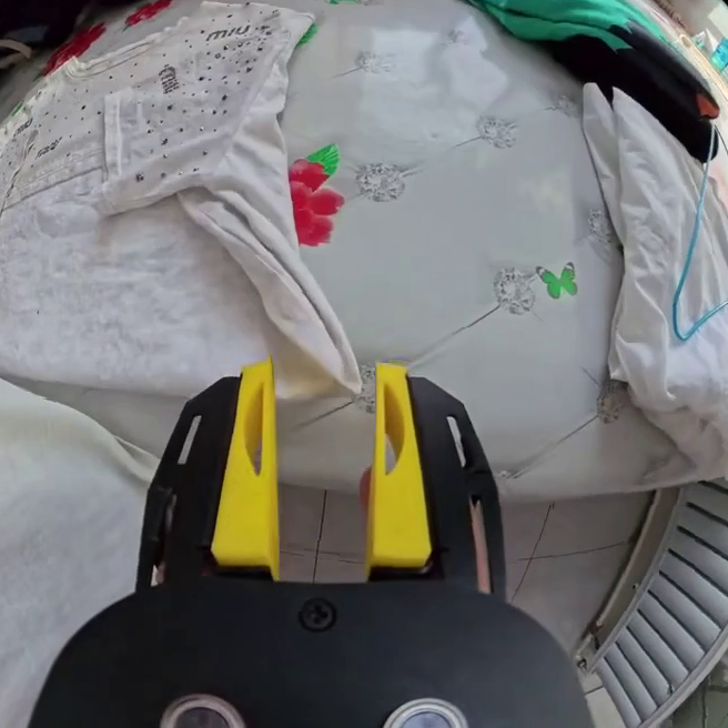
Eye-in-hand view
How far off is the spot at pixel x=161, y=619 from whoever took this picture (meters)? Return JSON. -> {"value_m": 0.035}
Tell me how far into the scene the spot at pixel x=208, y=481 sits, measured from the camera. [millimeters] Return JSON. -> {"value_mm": 67}
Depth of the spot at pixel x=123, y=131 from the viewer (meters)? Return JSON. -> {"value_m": 0.179}
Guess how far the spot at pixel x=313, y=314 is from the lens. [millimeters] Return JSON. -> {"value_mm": 166}
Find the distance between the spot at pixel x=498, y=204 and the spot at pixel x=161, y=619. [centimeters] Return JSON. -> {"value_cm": 26.2}
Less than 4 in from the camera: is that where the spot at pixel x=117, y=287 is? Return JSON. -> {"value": false}
